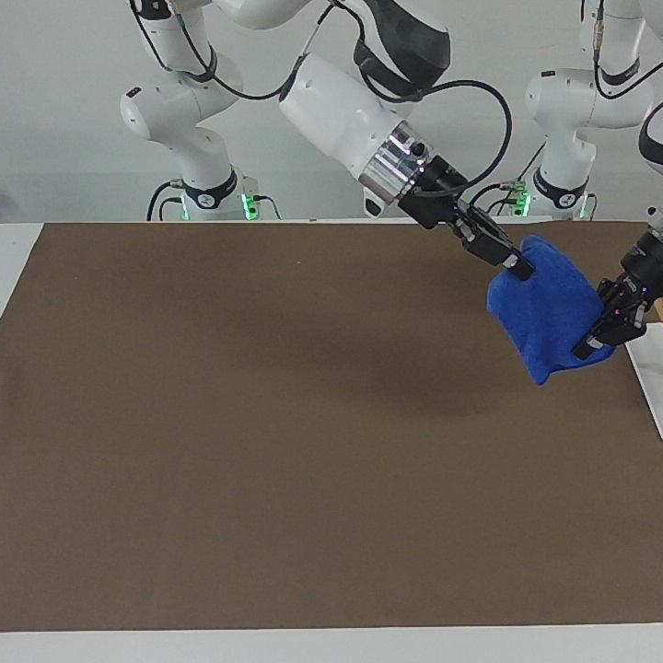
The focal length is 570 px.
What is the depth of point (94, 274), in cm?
113.9
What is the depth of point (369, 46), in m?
0.643
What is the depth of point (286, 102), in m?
0.618
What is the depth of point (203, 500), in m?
0.880
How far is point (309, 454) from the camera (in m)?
0.926
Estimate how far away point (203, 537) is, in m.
0.847
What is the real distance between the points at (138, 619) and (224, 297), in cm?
57.3
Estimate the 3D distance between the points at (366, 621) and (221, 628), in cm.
19.8
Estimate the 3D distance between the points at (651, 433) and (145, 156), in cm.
166.6
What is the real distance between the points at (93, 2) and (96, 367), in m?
1.021
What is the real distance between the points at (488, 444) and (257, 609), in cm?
43.1
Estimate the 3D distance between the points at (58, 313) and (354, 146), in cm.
77.6
